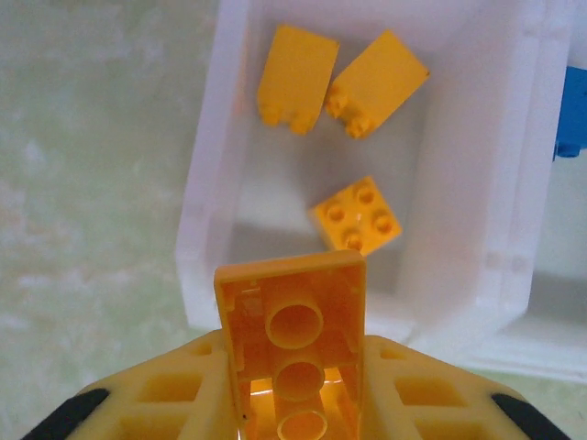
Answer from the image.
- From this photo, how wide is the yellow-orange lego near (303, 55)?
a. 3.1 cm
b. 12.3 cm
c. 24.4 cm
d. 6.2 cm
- a
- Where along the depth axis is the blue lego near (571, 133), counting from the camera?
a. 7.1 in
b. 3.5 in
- a
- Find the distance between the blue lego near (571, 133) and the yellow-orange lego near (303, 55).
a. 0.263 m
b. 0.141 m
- b
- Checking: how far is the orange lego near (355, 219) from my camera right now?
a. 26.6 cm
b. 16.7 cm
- b
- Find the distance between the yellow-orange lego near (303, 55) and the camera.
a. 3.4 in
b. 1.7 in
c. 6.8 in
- c
